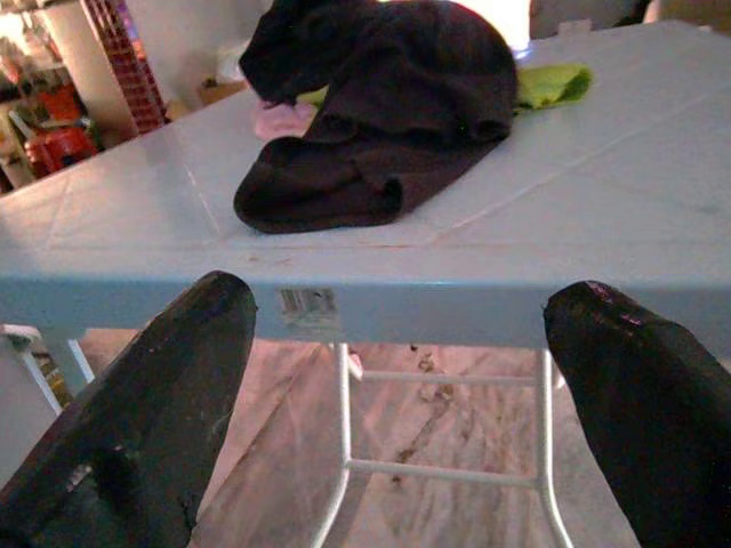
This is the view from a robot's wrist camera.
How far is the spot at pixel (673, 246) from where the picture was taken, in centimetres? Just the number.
19.0

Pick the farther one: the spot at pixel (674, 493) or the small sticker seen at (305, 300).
small sticker seen at (305, 300)

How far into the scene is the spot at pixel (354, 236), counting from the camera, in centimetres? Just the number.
24.1

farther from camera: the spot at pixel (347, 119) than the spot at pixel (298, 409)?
No

